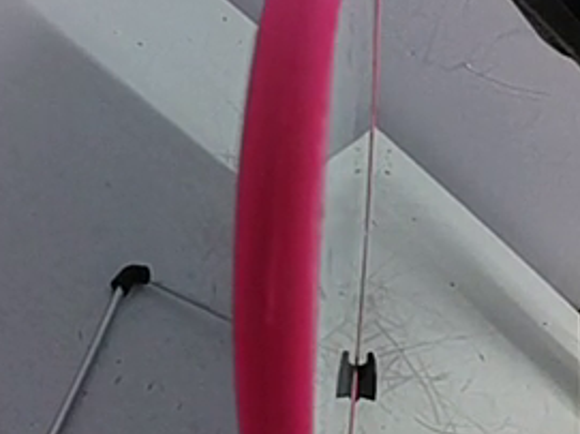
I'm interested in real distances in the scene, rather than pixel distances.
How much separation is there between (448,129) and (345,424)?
1.444 ft

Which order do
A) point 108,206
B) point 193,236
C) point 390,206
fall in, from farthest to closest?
1. point 390,206
2. point 193,236
3. point 108,206

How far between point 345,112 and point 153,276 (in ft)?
1.323

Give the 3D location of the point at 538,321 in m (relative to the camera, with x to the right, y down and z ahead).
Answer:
(0.250, 0.107, 0.702)

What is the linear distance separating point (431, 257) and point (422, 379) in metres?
0.166

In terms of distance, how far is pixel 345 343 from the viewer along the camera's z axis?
491 mm

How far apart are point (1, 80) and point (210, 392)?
249 millimetres

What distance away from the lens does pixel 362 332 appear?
514 mm

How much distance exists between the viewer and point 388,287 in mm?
576

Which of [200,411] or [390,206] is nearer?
[200,411]

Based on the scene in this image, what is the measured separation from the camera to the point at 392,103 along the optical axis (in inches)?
31.35

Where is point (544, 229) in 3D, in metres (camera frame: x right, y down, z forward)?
(0.291, 0.016, 0.800)

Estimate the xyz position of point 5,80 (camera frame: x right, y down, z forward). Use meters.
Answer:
(-0.192, -0.091, 0.459)

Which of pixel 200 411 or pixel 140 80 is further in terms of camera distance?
pixel 140 80

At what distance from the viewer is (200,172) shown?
52.6cm

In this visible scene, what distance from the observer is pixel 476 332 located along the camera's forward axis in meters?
0.611

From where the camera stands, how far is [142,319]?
0.397 meters

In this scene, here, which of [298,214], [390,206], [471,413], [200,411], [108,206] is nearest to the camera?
[298,214]

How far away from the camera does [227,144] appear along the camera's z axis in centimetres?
57.5

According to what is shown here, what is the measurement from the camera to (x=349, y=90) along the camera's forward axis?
2.637ft

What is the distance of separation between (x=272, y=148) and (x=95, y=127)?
45.9 centimetres

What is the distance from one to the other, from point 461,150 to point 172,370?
50.6 cm

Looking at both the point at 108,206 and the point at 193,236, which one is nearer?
the point at 108,206
